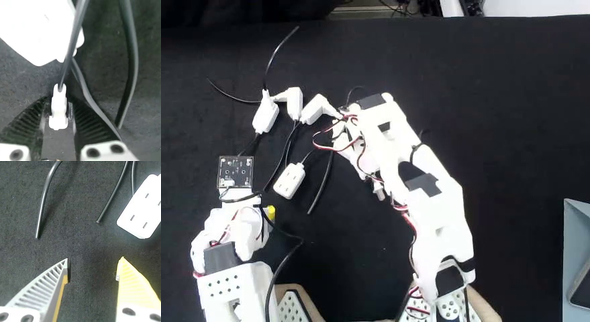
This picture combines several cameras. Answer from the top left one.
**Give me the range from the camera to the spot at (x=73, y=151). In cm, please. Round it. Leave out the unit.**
20

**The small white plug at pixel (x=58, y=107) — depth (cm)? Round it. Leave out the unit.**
11

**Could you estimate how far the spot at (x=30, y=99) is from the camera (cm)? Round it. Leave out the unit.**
12

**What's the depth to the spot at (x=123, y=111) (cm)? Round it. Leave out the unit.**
13

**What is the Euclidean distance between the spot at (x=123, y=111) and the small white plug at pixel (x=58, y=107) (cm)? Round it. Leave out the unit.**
6

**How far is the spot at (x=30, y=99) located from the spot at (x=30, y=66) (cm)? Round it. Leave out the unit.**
4

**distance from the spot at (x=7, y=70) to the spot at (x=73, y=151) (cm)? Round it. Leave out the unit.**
15

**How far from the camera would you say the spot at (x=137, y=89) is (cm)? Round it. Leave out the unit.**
11

